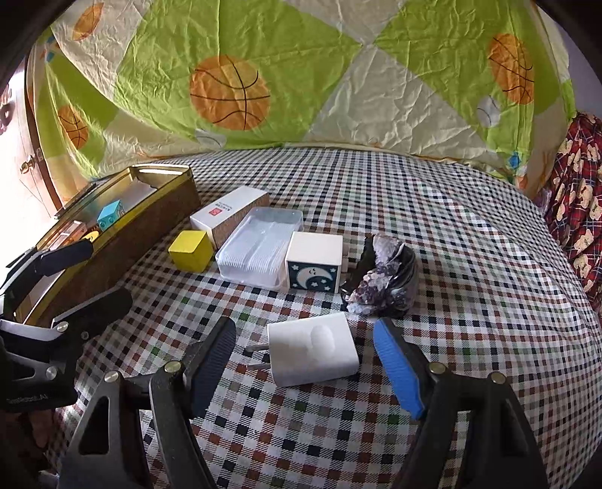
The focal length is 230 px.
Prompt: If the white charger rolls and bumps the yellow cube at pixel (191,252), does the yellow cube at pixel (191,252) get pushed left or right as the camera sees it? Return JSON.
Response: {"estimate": "left"}

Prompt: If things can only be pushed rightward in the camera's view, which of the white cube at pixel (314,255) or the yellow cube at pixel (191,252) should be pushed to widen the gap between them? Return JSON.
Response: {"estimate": "the white cube"}

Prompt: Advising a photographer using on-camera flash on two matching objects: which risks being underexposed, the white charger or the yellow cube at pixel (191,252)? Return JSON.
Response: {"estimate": "the yellow cube"}

